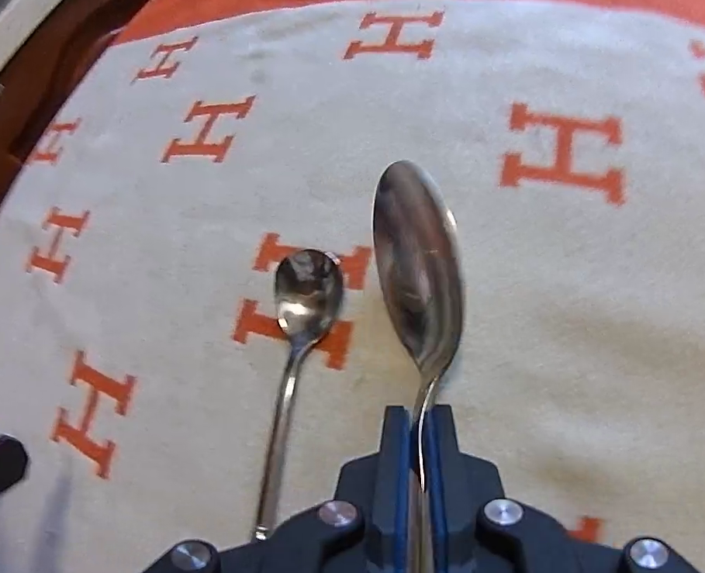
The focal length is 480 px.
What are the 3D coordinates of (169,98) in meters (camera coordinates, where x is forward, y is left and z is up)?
(0.261, 0.116, 0.114)

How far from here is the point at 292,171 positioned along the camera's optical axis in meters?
0.20

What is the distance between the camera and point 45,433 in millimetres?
183

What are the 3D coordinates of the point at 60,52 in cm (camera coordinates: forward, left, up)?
(37.7, 30.9, 23.7)

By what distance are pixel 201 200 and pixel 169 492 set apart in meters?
0.13

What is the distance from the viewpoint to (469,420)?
0.429ft

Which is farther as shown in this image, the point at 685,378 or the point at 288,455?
the point at 288,455

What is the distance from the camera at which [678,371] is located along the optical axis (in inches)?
4.54

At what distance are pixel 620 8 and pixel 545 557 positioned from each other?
0.25m

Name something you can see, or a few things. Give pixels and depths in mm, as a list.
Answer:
- small spoon (306, 293): 156 mm
- large spoon (420, 270): 136 mm
- blanket (609, 305): 131 mm

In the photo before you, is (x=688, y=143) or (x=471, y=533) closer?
(x=471, y=533)

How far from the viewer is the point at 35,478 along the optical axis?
175mm

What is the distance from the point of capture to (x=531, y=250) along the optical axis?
14.8 cm

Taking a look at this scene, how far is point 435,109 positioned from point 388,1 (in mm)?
104

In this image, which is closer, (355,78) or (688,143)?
(688,143)

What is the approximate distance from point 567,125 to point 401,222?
0.09 m

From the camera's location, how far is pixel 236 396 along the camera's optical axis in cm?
15.9

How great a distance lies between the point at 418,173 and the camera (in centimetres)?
14.5
